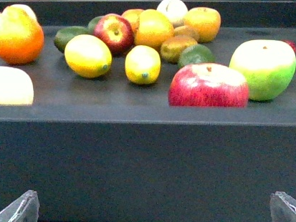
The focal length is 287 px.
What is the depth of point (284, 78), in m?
0.355
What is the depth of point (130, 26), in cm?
55.0
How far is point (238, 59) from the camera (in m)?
0.373
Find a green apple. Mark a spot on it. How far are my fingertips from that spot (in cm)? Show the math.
Where the fingertips would meet: pixel (151, 202), depth ~ 10.0 cm
Green apple: pixel (263, 69), depth ~ 34.9 cm
Ahead = object depth - fingertip depth = 34.9 - 10.0 = 24.9 cm
Right of the fingertips ~ 15.7 cm
Down from the fingertips ~ -10.7 cm
Distance = sqrt(ahead**2 + right**2 + down**2) = sqrt(24.9**2 + 15.7**2 + (-10.7)**2) = 31.3 cm
